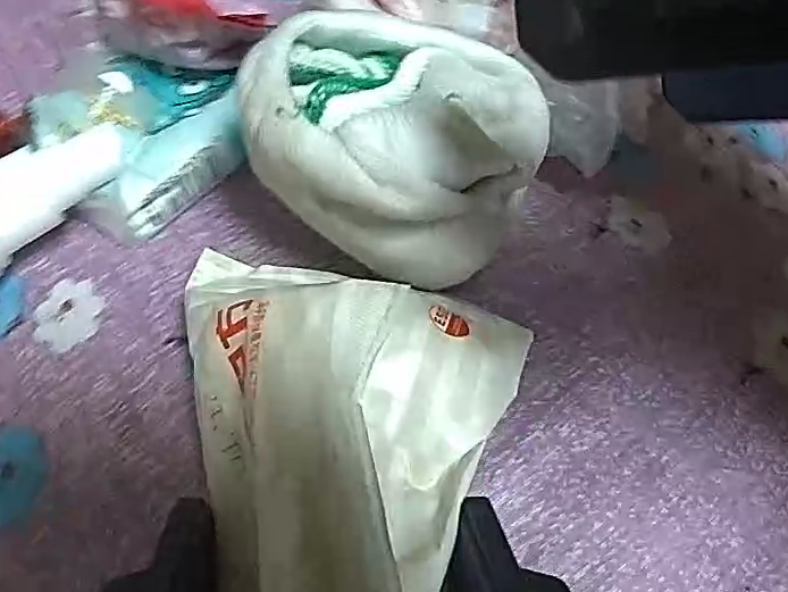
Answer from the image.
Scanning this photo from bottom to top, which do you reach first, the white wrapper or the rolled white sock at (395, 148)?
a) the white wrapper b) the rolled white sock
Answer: a
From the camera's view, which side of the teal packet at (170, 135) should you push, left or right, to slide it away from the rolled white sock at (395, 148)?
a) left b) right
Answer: b
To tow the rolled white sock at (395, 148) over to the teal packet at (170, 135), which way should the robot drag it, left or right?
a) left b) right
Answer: a
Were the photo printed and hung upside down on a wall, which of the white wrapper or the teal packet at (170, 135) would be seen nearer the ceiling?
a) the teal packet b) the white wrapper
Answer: b
